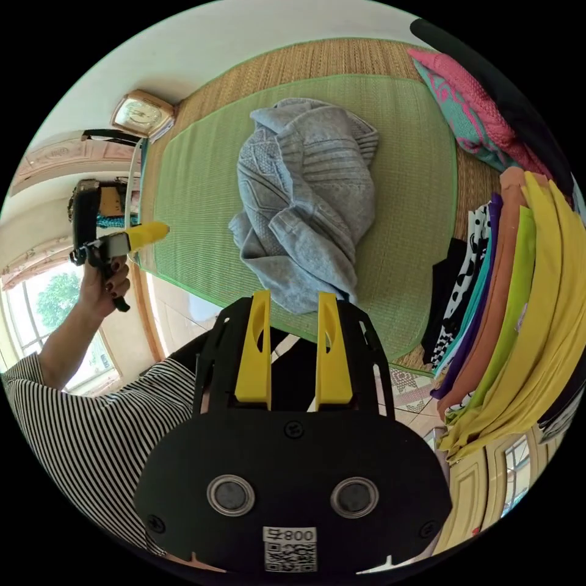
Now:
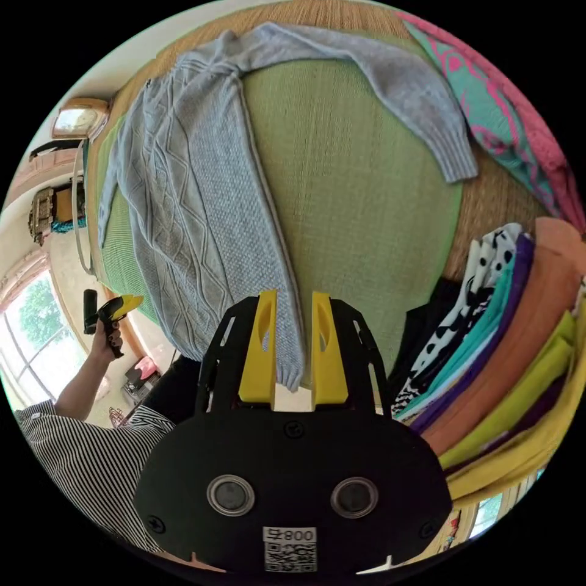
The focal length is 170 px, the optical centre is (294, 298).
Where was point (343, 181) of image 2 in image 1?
[384, 179]
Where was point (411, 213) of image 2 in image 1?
[425, 197]
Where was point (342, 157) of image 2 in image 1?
[382, 165]
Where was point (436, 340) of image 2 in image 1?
[458, 288]
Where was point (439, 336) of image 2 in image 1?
[459, 284]
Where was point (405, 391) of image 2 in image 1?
[441, 338]
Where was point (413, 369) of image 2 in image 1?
[445, 317]
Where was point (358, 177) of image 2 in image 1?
[392, 177]
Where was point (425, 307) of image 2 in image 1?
[445, 261]
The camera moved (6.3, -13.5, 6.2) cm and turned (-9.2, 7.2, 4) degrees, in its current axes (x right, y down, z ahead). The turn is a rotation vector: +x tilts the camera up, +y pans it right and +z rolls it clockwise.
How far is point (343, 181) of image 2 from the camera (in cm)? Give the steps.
Match in image 1: (384, 179)
Lens distortion: too large to triangulate
Depth by eye ≈ 16.0 cm
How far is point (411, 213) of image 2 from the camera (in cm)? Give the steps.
Match in image 1: (425, 197)
Lens distortion: too large to triangulate
Depth by eye ≈ 15.1 cm
